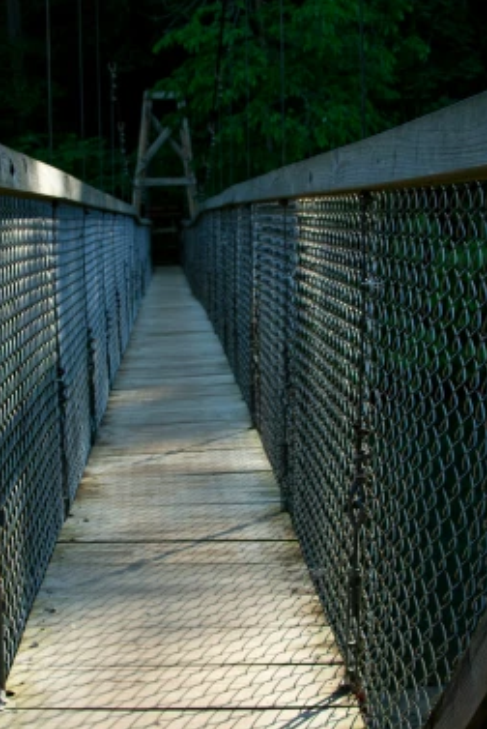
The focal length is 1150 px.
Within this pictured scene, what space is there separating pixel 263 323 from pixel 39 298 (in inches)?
60.7

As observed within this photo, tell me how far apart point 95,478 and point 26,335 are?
1615mm

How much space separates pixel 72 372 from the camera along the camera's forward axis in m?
4.19

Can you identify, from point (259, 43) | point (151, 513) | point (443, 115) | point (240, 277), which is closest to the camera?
point (443, 115)

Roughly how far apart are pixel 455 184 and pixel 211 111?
48.2ft

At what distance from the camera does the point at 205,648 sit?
8.80 ft

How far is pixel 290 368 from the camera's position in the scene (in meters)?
3.70

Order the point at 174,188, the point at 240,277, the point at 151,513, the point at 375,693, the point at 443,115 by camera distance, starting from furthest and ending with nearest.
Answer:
the point at 174,188
the point at 240,277
the point at 151,513
the point at 375,693
the point at 443,115

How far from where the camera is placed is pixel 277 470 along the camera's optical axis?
4.20 meters

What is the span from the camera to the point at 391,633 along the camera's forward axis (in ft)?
7.34

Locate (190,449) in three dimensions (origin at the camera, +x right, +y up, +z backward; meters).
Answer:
(-0.23, -0.37, -4.92)

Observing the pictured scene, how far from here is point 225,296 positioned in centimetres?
795

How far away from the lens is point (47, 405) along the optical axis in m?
3.36

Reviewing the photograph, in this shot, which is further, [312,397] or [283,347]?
[283,347]

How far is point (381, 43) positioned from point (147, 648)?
12830 millimetres

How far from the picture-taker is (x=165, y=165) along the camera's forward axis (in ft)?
107

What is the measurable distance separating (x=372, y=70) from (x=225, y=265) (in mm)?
6942

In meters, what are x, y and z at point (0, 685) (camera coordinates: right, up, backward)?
(-0.52, -0.68, -2.41)

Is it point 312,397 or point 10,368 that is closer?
point 10,368

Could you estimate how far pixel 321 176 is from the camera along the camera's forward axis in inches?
106

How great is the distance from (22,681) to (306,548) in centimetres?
107

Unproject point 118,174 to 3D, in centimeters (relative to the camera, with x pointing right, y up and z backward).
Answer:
(-273, 414, -2505)

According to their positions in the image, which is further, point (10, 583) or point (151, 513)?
point (151, 513)
